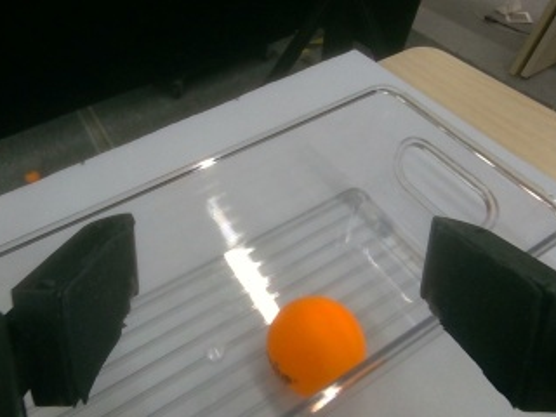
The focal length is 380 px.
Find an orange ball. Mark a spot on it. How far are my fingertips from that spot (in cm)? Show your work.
Where the fingertips would meet: at (274, 230), depth ≈ 11.2 cm
Orange ball: at (317, 346), depth ≈ 14.4 cm
Forward = object depth − fingertip depth = 14.4 − 11.2 = 3.2 cm
Right of the fingertips ≈ 1.9 cm
Down from the fingertips ≈ 4.6 cm
Total distance = √(forward² + right² + down²) = √(3.2² + 1.9² + 4.6²) = 5.9 cm
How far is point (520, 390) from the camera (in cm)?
6.9
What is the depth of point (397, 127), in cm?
18.9
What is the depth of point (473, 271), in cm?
8.0
